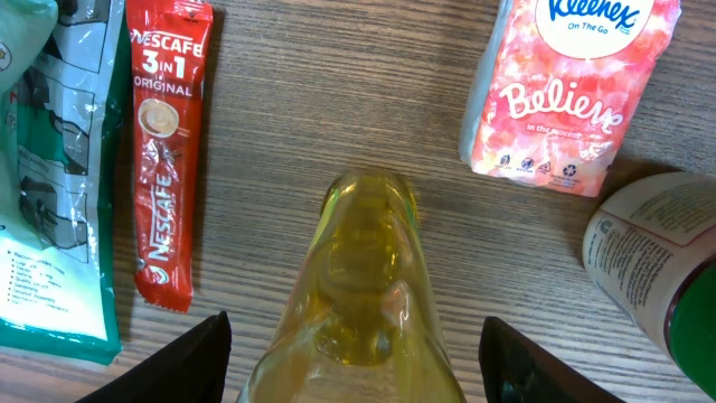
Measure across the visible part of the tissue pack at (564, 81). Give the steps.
True size ≈ 5.7 cm
Edges: (485, 53), (635, 107)
Apparent size = sqrt((635 - 485)^2 + (107 - 53)^2) = 159 px
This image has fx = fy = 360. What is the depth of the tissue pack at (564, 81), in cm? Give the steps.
Depth = focal length * true size / apparent size = 360 * 5.7 / 159 = 12.9 cm
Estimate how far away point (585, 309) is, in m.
0.19
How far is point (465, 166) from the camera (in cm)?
16.9
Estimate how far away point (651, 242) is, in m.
0.13
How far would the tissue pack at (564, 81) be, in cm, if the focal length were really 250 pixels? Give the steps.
Depth = focal length * true size / apparent size = 250 * 5.7 / 159 = 9.0 cm
